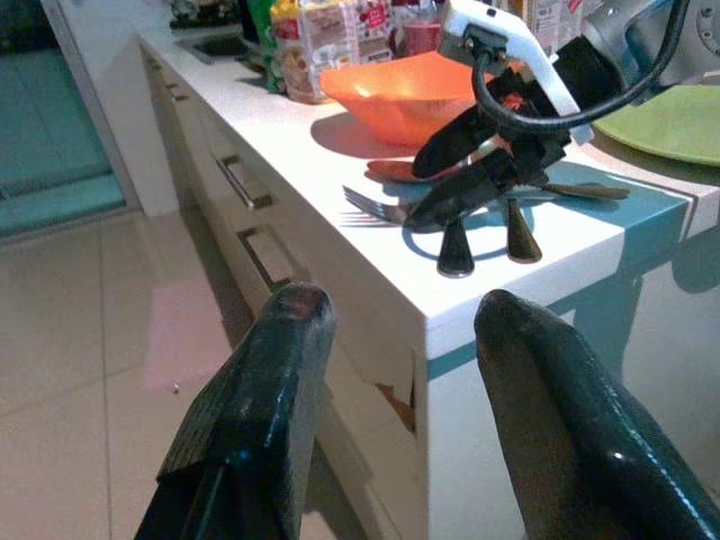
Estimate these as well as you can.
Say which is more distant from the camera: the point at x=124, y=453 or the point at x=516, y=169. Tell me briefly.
the point at x=124, y=453
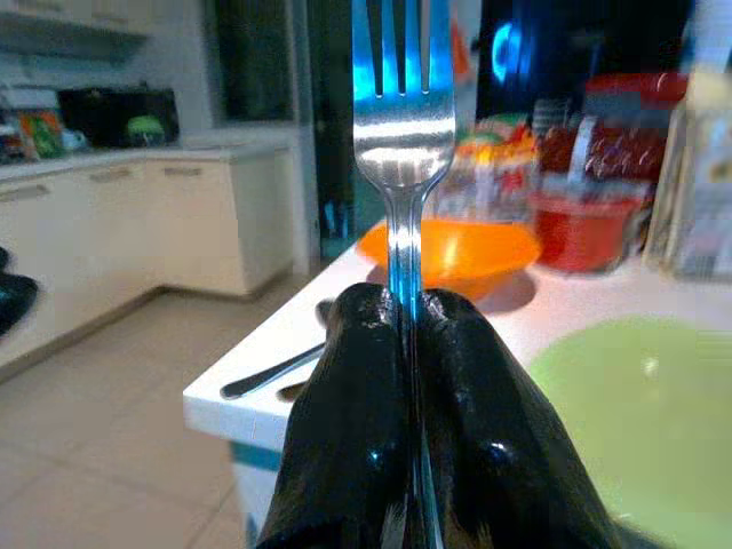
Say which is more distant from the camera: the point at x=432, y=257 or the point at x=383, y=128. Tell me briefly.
the point at x=432, y=257
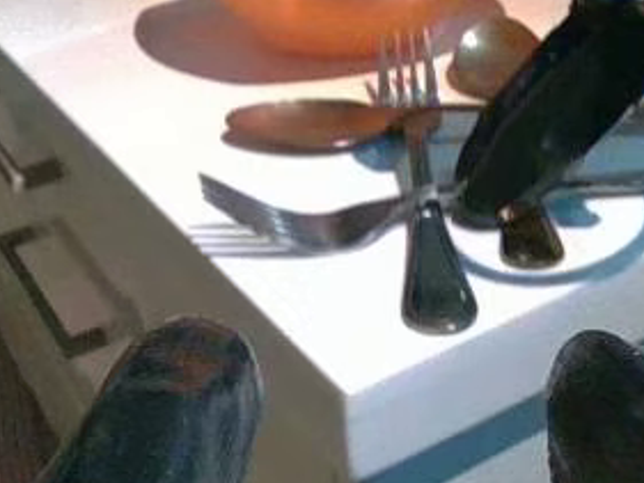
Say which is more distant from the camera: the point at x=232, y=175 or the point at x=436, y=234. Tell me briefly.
the point at x=232, y=175
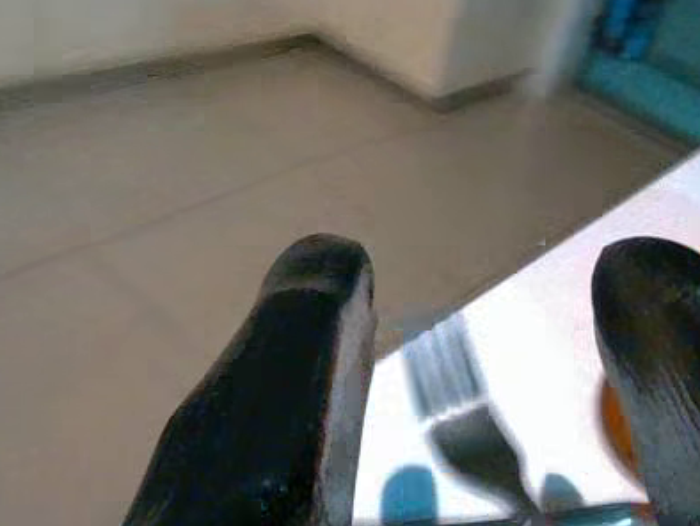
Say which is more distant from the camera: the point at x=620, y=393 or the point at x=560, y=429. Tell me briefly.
the point at x=560, y=429
